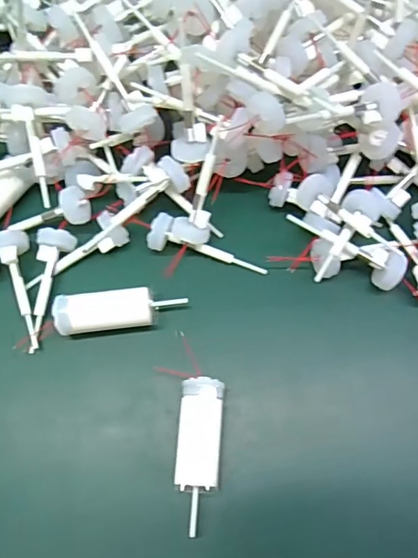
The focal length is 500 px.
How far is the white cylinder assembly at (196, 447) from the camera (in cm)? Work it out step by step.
Endpoints: (202, 375), (192, 538)
True size ≈ 7.9 cm
Apparent size = √((202 - 192)² + (538 - 375)²) = 163 px
Depth = focal length × true size / apparent size = 500 × 7.9 / 163 = 24.2 cm
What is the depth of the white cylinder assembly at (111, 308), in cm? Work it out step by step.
Endpoints: (51, 316), (188, 303)
True size ≈ 7.3 cm
Apparent size = √((188 - 51)² + (316 - 303)²) = 138 px
Depth = focal length × true size / apparent size = 500 × 7.3 / 138 = 26.4 cm
